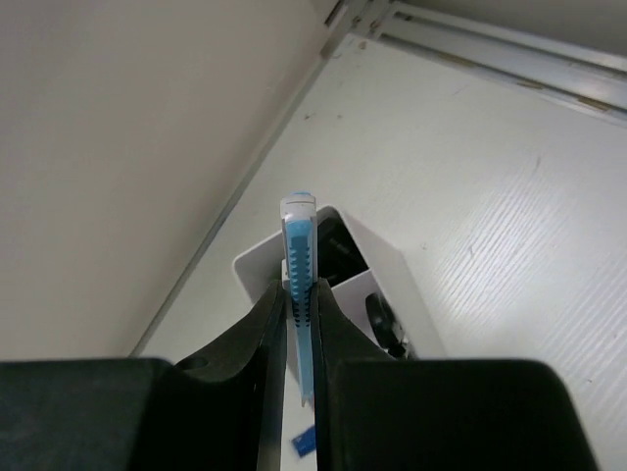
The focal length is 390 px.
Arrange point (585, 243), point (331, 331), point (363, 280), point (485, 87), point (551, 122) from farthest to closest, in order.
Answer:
point (485, 87) > point (551, 122) > point (585, 243) > point (363, 280) > point (331, 331)

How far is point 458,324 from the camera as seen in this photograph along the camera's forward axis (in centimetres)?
32.7

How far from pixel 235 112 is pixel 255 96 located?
0.031 meters

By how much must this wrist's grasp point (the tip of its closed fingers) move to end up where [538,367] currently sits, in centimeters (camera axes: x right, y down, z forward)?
(2.6, -0.7, -11.4)

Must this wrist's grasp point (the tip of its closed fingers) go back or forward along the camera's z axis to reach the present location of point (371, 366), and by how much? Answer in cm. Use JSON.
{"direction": "back", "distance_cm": 11.6}

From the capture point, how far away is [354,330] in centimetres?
9.4

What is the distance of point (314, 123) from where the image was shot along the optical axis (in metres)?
0.458

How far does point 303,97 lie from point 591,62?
0.293 m

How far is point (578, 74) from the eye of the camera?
0.333m

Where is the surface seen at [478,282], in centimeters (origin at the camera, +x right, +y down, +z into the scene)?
(13.8, 3.7, 32.7)

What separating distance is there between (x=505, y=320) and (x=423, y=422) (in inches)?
12.59

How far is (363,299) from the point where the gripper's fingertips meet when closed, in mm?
133

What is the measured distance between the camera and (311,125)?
18.10 inches

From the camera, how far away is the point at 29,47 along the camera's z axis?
29.6 cm

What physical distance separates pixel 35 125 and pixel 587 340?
0.471 m

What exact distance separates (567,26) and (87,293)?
0.563m

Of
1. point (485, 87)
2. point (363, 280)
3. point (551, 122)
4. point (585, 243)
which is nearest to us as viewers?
point (363, 280)

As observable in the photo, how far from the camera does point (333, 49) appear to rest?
1.557 ft

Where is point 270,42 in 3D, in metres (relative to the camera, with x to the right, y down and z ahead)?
(-0.050, -0.222, 0.437)

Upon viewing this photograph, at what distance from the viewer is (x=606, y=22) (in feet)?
1.033

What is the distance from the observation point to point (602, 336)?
277mm

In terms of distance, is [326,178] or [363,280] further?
[326,178]

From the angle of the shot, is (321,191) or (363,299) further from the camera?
(321,191)

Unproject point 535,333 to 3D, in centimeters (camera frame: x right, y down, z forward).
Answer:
(17.1, 7.3, 29.8)

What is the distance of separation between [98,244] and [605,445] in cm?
48.8

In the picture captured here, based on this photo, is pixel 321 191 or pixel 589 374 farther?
pixel 321 191

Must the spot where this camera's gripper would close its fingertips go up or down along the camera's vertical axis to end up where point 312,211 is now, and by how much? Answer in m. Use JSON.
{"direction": "up", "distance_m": 0.027}
